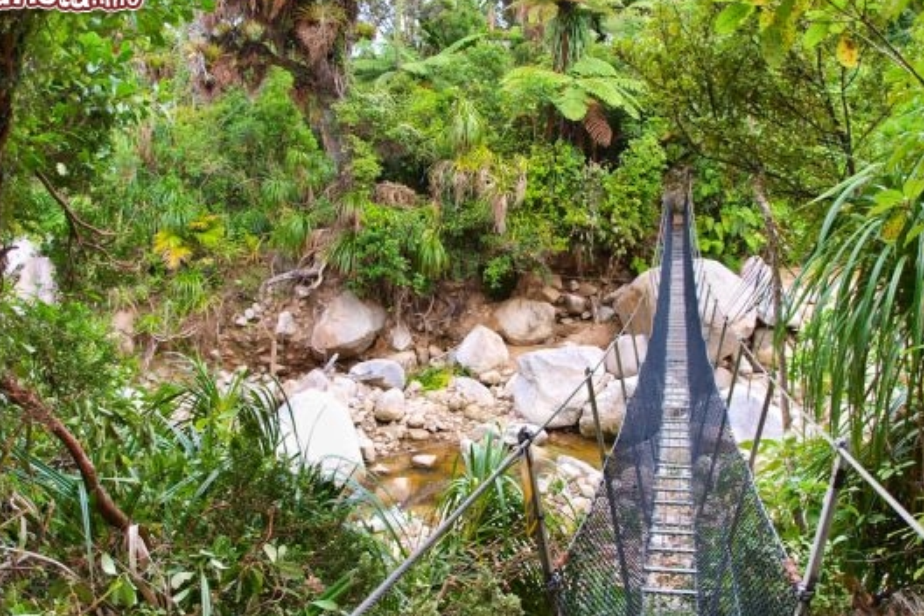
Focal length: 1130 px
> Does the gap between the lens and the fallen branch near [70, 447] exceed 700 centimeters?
no
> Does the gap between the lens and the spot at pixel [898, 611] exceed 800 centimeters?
no
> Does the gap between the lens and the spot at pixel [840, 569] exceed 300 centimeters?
yes
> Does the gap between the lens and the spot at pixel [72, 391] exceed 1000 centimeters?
no
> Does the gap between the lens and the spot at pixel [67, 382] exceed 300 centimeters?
yes
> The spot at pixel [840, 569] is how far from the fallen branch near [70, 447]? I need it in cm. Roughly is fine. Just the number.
398
